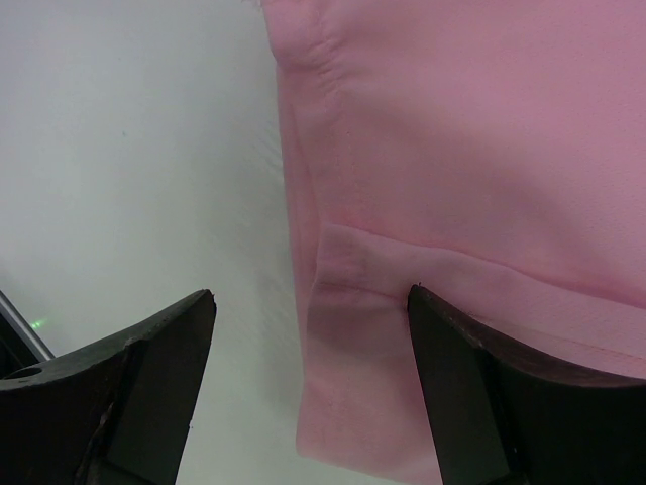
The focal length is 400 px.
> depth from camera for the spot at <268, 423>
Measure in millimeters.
Roughly 199 mm from the viewpoint.
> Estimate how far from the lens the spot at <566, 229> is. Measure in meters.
I'd say 0.128 m.
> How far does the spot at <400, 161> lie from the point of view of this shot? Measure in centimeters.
About 14.4 cm.
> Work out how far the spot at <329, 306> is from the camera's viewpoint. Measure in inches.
Approximately 6.2 in.
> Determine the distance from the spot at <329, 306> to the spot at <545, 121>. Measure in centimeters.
About 9.8 cm.
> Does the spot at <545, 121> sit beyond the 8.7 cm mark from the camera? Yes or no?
Yes
